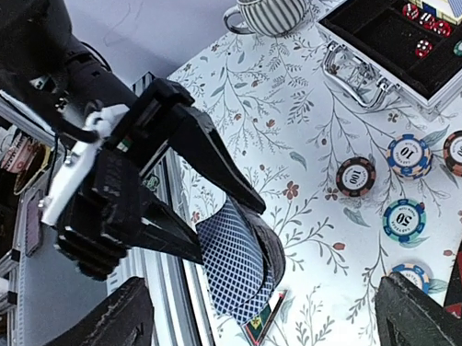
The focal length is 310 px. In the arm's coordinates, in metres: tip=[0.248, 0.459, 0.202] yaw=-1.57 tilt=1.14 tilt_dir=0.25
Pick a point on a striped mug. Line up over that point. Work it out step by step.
Striped mug: at (271, 4)
Going straight down, the gripper lands at: (368, 310)
Gap right in the image ≈ -0.041 m
Gap up in the image ≈ 0.380 m
Image right, in the arm's axes = (cos(yaw), sin(yaw)) = (cos(-1.57), sin(-1.57)) = (0.001, -1.000)
Image up, in the arm's axes = (-sin(yaw), cos(yaw)) = (1.000, 0.001)
Move = gap right × image right + gap up × image up = -0.041 × (0.001, -1.000) + 0.380 × (1.000, 0.001) = (0.380, 0.041) m
Goal = tip + move = (0.248, 0.459) + (0.380, 0.041) = (0.628, 0.500) m
Distance to move = √(0.380² + 0.041²) = 0.382 m
Already lined up (within 0.02 m)? 0.382 ≥ 0.02, so no
